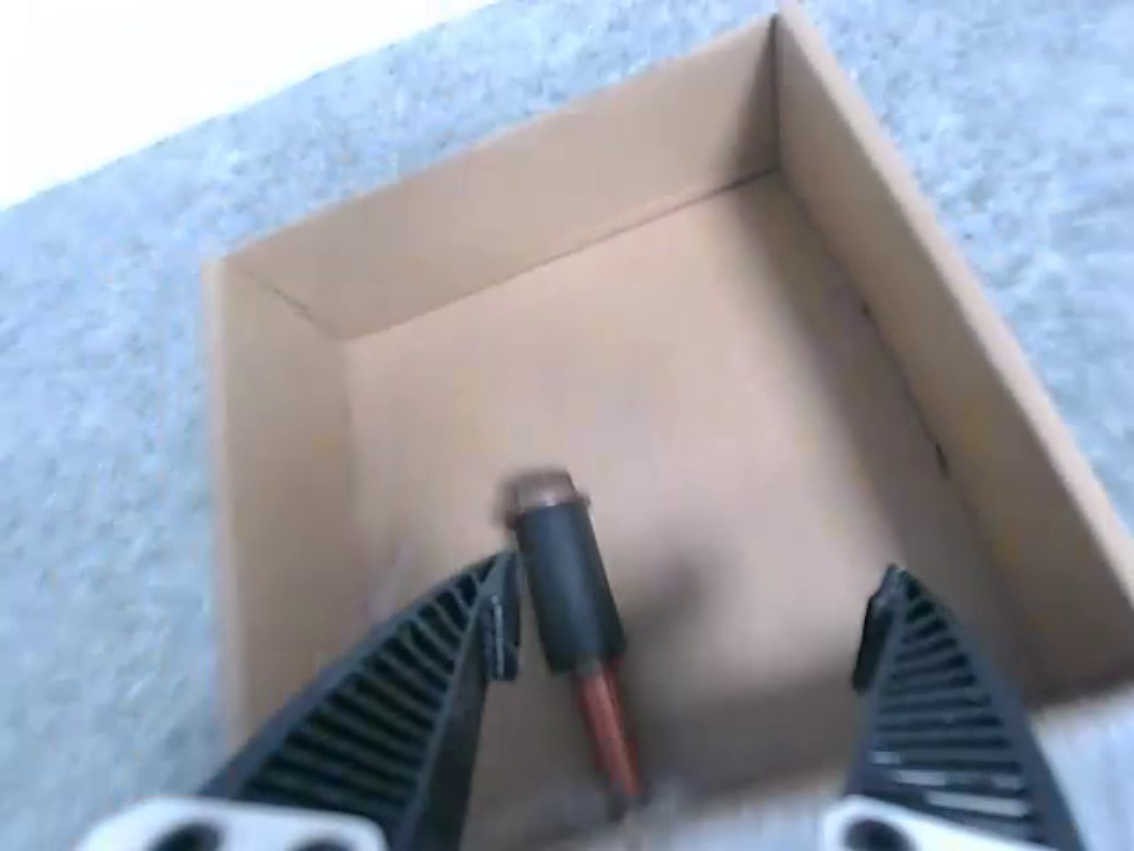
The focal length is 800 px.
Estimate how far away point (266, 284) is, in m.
0.219
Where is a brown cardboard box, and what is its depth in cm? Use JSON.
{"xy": [686, 291], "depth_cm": 22.5}
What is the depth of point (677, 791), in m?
0.172
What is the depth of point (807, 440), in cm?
19.7
